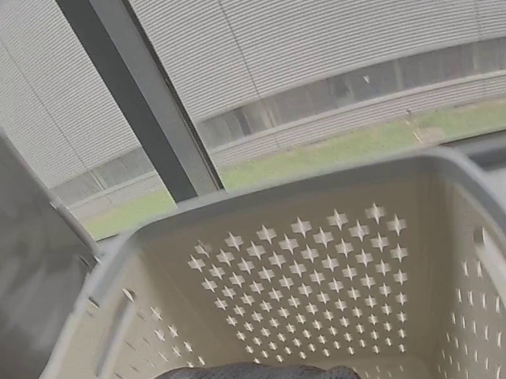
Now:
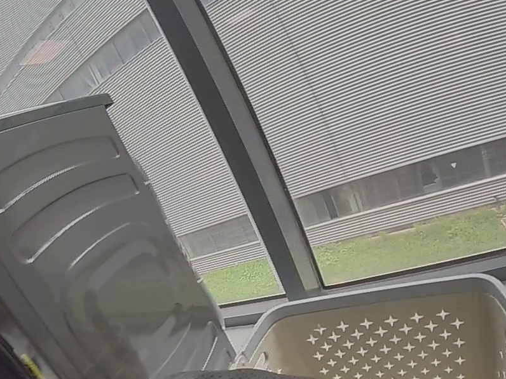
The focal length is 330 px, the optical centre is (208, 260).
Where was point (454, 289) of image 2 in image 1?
[391, 175]
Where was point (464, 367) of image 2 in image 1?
[407, 286]
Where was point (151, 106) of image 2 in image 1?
out of view
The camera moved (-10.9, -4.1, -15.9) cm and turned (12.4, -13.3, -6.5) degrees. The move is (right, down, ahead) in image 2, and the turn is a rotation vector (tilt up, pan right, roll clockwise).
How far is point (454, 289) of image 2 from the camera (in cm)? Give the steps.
Match in image 1: (391, 175)
Lens distortion: too large to triangulate
Depth ≈ 40.0 cm
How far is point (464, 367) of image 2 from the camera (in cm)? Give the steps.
Match in image 1: (407, 286)
Lens distortion: too large to triangulate
Depth ≈ 43.8 cm
